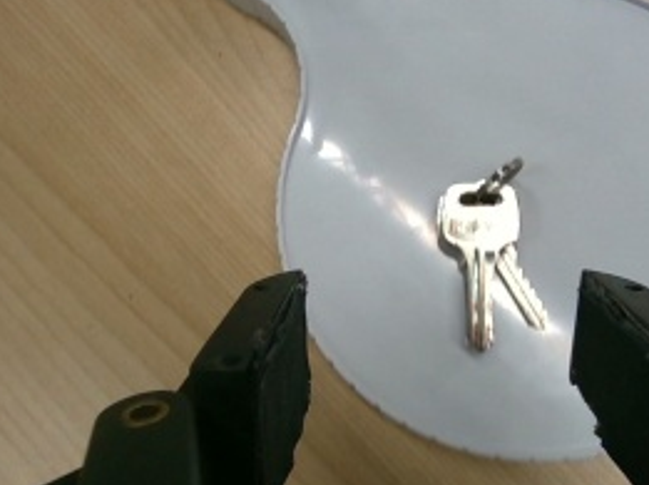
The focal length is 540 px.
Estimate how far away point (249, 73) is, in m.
0.213
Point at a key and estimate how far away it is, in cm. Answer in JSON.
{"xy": [478, 222], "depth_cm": 18.0}
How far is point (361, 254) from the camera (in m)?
0.184
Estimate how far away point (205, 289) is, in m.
0.198
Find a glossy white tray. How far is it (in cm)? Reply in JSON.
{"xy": [466, 75], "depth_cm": 19.6}
